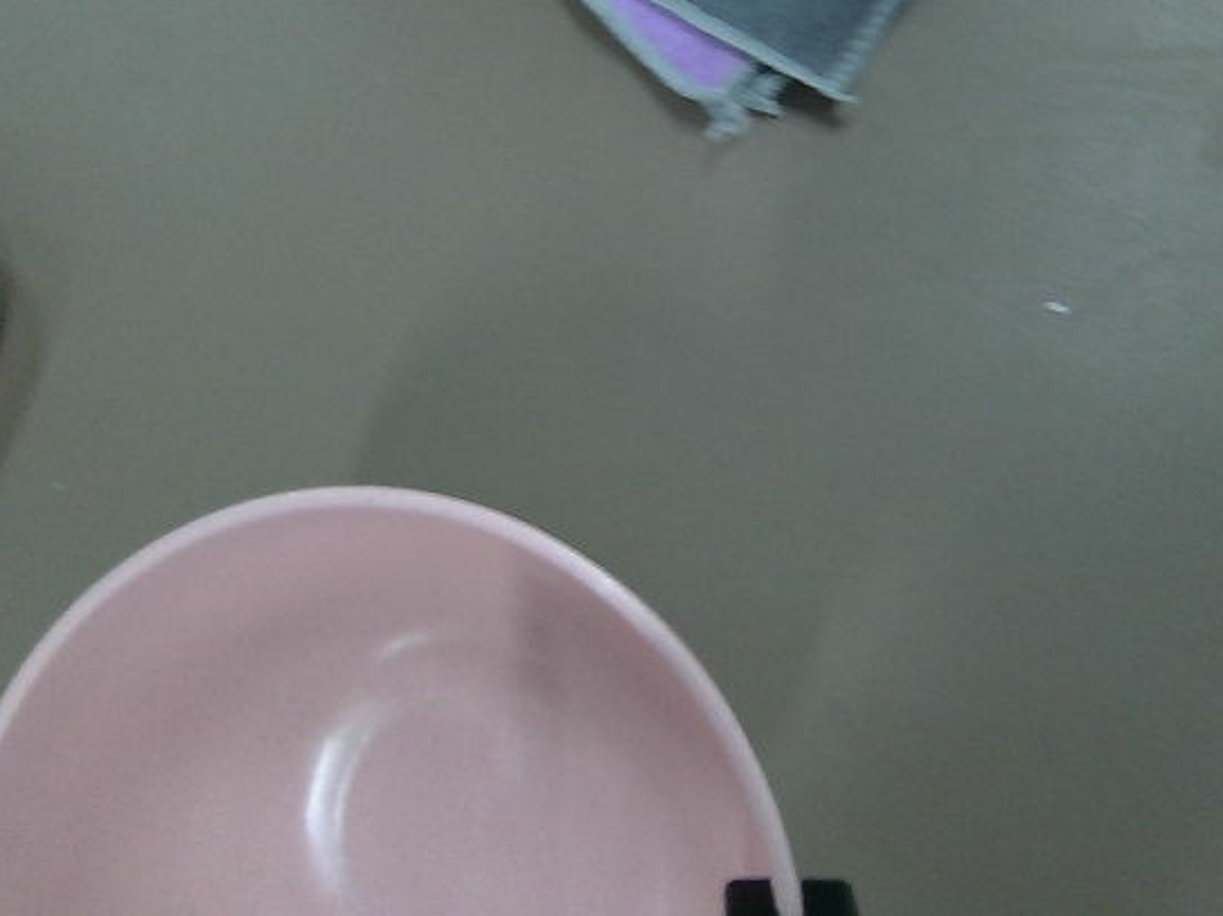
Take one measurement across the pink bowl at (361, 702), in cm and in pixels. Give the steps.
Physical size ≈ 12.2 cm
Edges: (1, 702), (722, 702)
Size in the image = 722 - 1 = 721 px
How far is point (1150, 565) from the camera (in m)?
0.26
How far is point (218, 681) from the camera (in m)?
0.20
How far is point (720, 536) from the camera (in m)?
0.28
